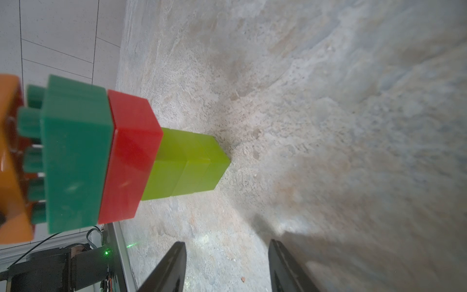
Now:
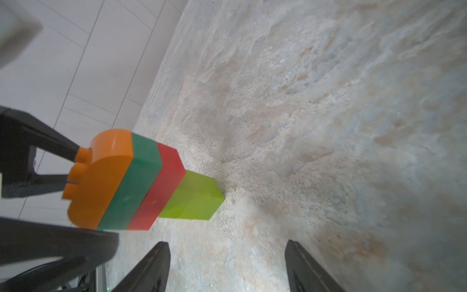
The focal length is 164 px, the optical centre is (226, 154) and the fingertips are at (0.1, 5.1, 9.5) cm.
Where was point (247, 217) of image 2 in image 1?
[281, 177]
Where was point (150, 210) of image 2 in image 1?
[124, 195]
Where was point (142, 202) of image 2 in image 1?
[105, 187]
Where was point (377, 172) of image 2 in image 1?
out of view
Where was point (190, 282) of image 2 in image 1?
[207, 252]
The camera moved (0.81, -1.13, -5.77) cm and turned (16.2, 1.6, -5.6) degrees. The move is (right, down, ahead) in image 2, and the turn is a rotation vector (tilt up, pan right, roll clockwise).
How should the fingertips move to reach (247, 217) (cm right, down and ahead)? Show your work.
Same point in image 1: (281, 177)
Lens distortion: small
Corrected for the turn = (281, 177) rotated by (-16.2, -1.6, 5.6) degrees = (276, 233)
Shift in x = 276 - 247 = 29 px
Pixels from centre = 276 - 226 = 50 px
Depth = (focal length * move right - pixels from centre * move ahead) / shift = (164 * 0.81 - 50 * (-5.77)) / 29 = (132.84 - (-288.5)) / 29 = 421.34 / 29 = 14.5 cm
Right of the camera: about 1.9 cm
Down from the camera: about 5.2 cm
From the fingertips = (right, down, depth) - fingertips = (1.9, 5.2, 14.5) - (0.1, 5.1, 9.5) = (1.8, 0.1, 5.0) cm
Between the fingers? no
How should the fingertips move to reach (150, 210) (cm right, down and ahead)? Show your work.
Same point in image 1: (124, 195)
Lens distortion: small
Corrected for the turn = (124, 195) rotated by (-16.2, -1.6, 5.6) degrees = (99, 238)
Shift in x = 99 - 150 = -51 px
Pixels from centre = 99 - 226 = -127 px
Depth = (focal length * move right - pixels from centre * move ahead) / shift = (164 * 0.81 - (-127) * (-5.77)) / (-51) = (132.84 - 732.79) / (-51) = -599.95 / (-51) = 11.8 cm
Right of the camera: about -5.5 cm
Down from the camera: about 3.7 cm
From the fingertips = (right, down, depth) - fingertips = (-5.5, 3.7, 11.8) - (0.1, 5.1, 9.5) = (-5.6, -1.4, 2.3) cm
Between the fingers? no
